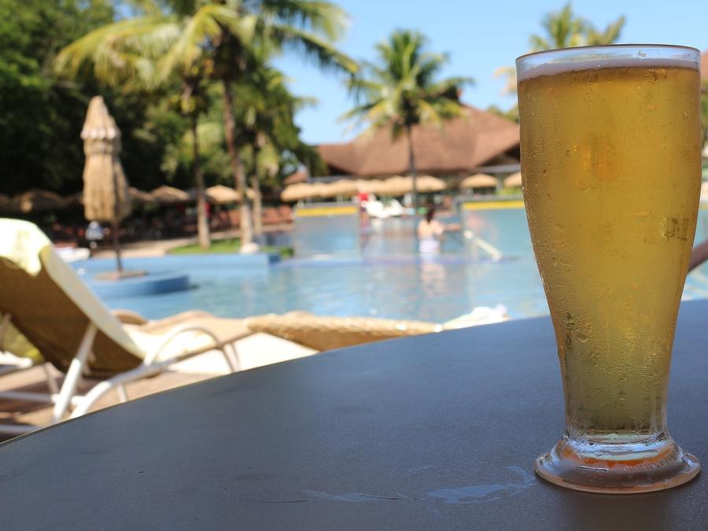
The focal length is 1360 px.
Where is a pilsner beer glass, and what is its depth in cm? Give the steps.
Location: (610, 248)
Edge pixels: (607, 48), (618, 490)
Size in pixels = √((618 - 607)² + (490 - 48)²) = 442 px
True size ≈ 15.9 cm
Depth = focal length × true size / size in pixels = 1360 × 15.9 / 442 = 48.9 cm
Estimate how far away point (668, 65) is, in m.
0.489
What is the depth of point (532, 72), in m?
0.490
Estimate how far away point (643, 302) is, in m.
0.490
